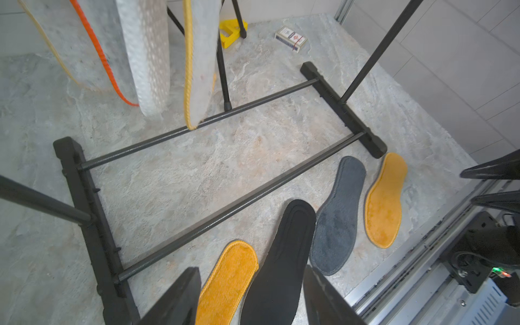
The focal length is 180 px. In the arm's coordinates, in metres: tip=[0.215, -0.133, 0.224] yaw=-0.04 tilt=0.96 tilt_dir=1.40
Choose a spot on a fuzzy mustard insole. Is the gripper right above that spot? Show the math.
Fuzzy mustard insole: at (383, 197)
Where the gripper would land: (228, 272)
Error right in the picture ≈ 0.338 m
Error up in the picture ≈ 0.139 m
Picture right, in the arm's axes = (cos(yaw), sin(yaw)) = (cos(-0.04), sin(-0.04)) = (0.999, -0.040)
Picture up, in the arm's axes = (-sin(yaw), cos(yaw)) = (0.040, 0.999)
Move = error right × picture right + error up × picture up = 0.338 × (0.999, -0.040) + 0.139 × (0.040, 0.999) = (0.343, 0.125) m
Goal = tip + move = (0.215, -0.133) + (0.343, 0.125) = (0.558, -0.008) m
Length of the move = √(0.343² + 0.125²) = 0.365 m
Lined up (within 0.02 m)? 0.365 ≥ 0.02, so no
